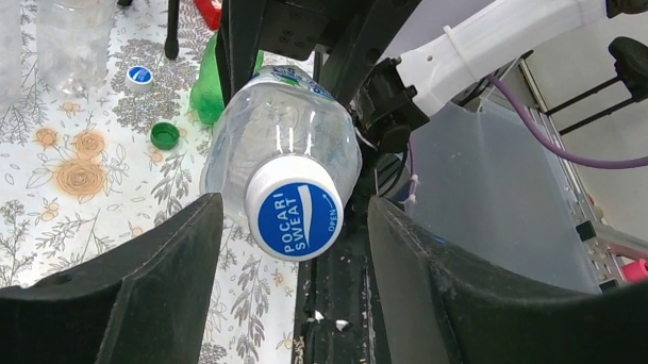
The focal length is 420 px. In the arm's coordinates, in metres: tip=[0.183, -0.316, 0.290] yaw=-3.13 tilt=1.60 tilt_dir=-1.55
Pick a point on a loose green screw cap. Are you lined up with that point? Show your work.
Loose green screw cap: pixel (164, 135)
Spot straight below the gripper: (295, 204)
Offset right in the image ≈ -0.051 m
Offset up in the image ≈ 0.237 m
Image right, in the arm's axes = (cos(yaw), sin(yaw)) = (cos(-3.13), sin(-3.13)) = (-1.000, -0.012)
Image up, in the arm's axes = (-sin(yaw), cos(yaw)) = (0.012, -1.000)
Move = offset right · image right + offset up · image up = -0.051 · (-1.000, -0.012) + 0.237 · (0.012, -1.000) = (0.054, -0.236) m
Target = tip + move = (0.183, -0.316) + (0.054, -0.236) = (0.237, -0.552) m
Distance to move = √(0.054² + (-0.236)²) = 0.242 m
Lined up (within 0.02 m)? 0.242 ≥ 0.02, so no
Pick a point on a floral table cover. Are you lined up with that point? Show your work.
Floral table cover: pixel (63, 214)
Spot straight below the gripper: (295, 204)
Offset right in the image ≈ -0.117 m
Offset up in the image ≈ 0.120 m (measured parallel to the ground, though from here the point appears below the landing spot)
Image right, in the arm's axes = (cos(yaw), sin(yaw)) = (cos(-3.13), sin(-3.13)) = (-1.000, -0.012)
Image up, in the arm's axes = (-sin(yaw), cos(yaw)) = (0.012, -1.000)
Move = offset right · image right + offset up · image up = -0.117 · (-1.000, -0.012) + 0.120 · (0.012, -1.000) = (0.118, -0.119) m
Target = tip + move = (0.183, -0.316) + (0.118, -0.119) = (0.301, -0.435) m
Distance to move = √(0.118² + (-0.119)²) = 0.168 m
Lined up (within 0.02 m)? 0.168 ≥ 0.02, so no
